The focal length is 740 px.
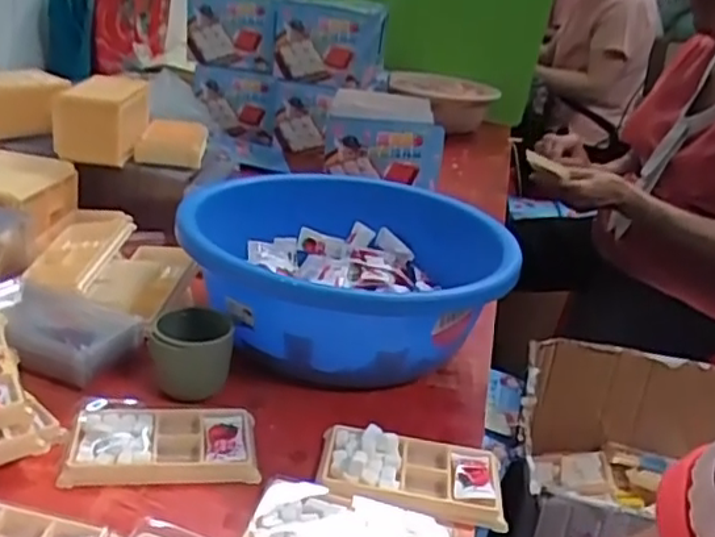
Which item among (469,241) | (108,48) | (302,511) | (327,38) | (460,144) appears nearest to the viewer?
(302,511)

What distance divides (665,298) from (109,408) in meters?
0.974

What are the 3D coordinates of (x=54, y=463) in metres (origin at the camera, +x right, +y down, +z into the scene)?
(-0.214, 0.138, 0.519)

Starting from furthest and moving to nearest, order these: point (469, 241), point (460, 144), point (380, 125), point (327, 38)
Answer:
point (460, 144) > point (327, 38) > point (380, 125) > point (469, 241)

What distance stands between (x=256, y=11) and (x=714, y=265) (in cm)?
88.8

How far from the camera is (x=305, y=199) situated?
0.837 meters

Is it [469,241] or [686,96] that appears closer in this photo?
[469,241]

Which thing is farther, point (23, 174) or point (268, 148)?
point (268, 148)

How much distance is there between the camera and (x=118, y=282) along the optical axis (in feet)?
2.319

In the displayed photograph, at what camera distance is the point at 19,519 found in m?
0.459

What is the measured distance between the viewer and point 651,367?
1064 millimetres

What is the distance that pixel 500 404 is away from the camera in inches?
41.37

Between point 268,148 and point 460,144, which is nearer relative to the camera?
point 268,148

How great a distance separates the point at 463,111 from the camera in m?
1.587

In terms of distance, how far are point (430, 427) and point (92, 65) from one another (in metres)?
1.155

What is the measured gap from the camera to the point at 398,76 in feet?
4.839

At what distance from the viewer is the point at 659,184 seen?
1.255 m

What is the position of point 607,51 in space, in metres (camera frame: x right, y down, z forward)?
(0.693, -0.599, 2.069)

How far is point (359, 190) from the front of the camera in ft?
2.773

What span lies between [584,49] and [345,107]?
4.325 ft

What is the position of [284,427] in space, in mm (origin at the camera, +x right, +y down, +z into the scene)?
(-59, 128, 599)

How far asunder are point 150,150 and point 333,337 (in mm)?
459

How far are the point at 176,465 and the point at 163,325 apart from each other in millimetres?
118
